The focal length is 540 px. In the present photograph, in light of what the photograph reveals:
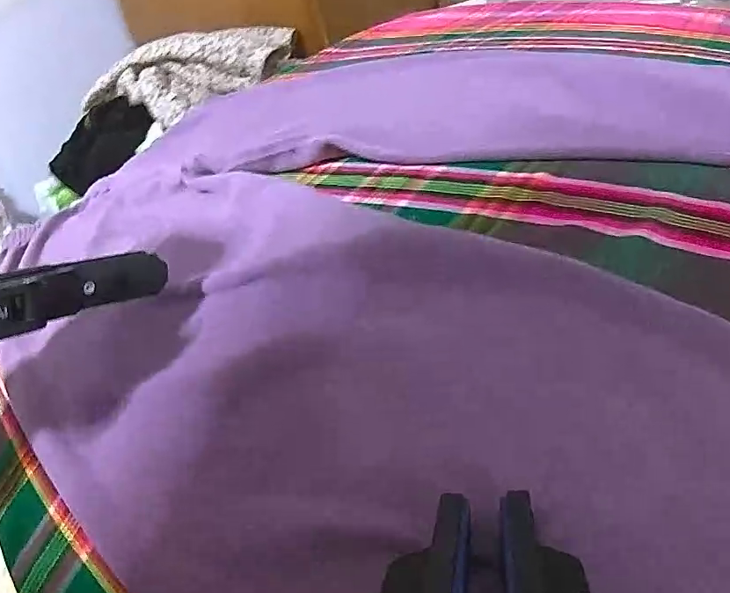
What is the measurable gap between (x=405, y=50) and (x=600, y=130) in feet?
1.165

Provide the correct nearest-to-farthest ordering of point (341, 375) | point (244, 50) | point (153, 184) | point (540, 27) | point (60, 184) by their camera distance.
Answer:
point (341, 375)
point (153, 184)
point (540, 27)
point (244, 50)
point (60, 184)

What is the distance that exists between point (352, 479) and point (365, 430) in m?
0.017

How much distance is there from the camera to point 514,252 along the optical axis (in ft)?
0.619

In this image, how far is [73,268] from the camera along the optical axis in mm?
216

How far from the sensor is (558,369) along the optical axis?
0.486 ft

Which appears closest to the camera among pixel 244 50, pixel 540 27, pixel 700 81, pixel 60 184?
pixel 700 81

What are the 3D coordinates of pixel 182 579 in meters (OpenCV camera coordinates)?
(-0.059, 0.081, 0.140)

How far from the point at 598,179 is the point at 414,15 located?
0.599 m

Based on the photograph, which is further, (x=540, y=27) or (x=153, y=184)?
(x=540, y=27)

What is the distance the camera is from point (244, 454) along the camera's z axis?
0.551ft

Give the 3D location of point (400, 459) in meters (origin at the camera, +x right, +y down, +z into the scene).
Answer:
(0.009, 0.045, 0.145)

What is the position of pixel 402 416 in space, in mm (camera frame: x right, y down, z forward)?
(11, 35, 157)

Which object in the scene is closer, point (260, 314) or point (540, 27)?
point (260, 314)

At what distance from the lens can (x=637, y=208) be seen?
0.202 meters

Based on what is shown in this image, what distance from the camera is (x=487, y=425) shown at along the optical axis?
14.3 centimetres

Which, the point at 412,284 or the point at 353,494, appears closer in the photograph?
the point at 353,494

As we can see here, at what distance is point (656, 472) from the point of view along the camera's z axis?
114 millimetres

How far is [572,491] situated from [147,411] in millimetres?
164

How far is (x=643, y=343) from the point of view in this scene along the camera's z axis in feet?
0.467

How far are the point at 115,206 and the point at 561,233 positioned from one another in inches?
14.42

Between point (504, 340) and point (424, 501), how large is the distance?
0.058 metres

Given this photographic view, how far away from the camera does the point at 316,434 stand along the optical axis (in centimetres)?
16.4
